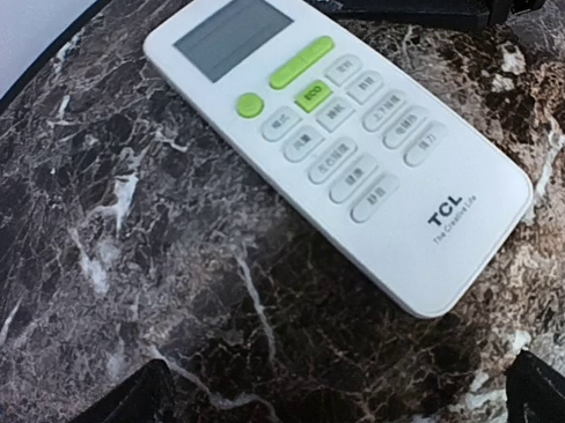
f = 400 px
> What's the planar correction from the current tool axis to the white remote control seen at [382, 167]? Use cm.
The alignment correction needed for the white remote control seen at [382, 167] in gripper coordinates is 1.1 cm right and 4.3 cm up.
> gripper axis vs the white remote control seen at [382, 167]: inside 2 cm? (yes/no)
no
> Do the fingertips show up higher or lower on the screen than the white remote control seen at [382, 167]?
The fingertips are lower in the 2D image.
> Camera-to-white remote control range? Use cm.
Looking through the camera, the white remote control is about 11.3 cm away.
